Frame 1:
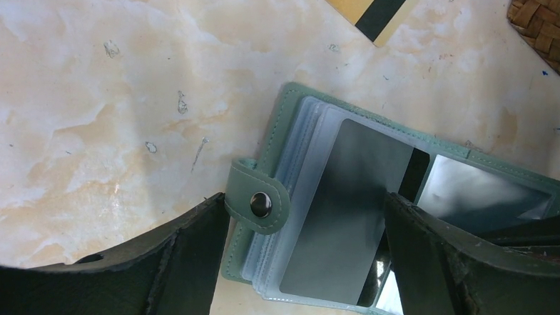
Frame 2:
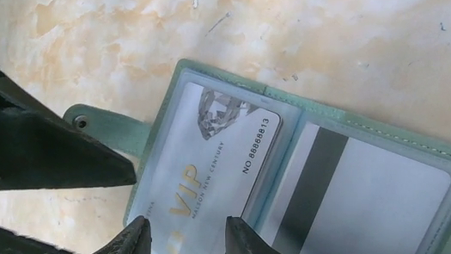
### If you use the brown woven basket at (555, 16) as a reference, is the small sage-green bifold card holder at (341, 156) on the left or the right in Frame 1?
Left

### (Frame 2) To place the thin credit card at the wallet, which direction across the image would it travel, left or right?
Right

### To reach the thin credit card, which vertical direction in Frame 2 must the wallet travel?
Up

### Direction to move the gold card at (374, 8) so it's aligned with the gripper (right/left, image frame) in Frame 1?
Left

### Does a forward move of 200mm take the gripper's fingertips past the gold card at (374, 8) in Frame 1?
Yes

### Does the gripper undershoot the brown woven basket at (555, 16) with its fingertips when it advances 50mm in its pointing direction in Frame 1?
Yes

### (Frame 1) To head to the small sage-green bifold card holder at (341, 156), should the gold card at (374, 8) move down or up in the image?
Down

